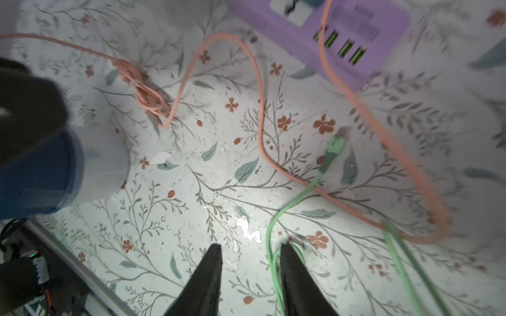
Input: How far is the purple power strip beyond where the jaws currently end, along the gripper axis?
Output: 8.4 cm.
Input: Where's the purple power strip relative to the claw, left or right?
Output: Right.
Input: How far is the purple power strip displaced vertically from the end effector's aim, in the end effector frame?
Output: 10.8 cm up.
